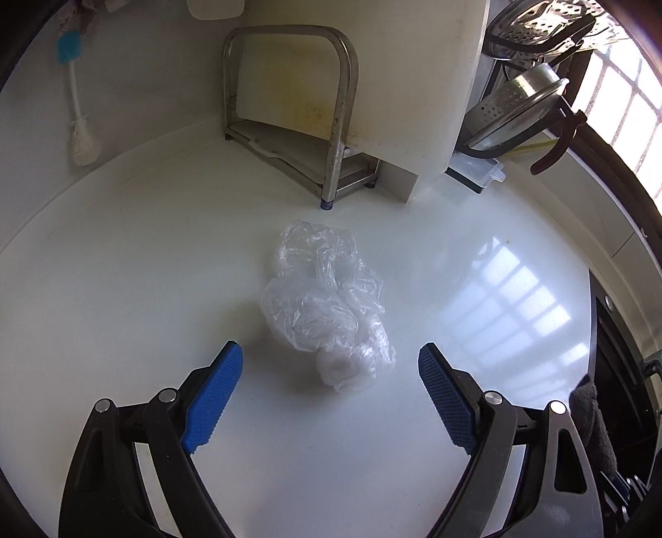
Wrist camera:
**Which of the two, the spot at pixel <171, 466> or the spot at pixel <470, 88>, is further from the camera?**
spot at pixel <470, 88>

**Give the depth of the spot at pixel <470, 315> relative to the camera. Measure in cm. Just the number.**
19.6

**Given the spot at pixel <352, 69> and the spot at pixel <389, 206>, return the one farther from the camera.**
spot at pixel <389, 206>

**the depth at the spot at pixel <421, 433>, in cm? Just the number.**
13.6

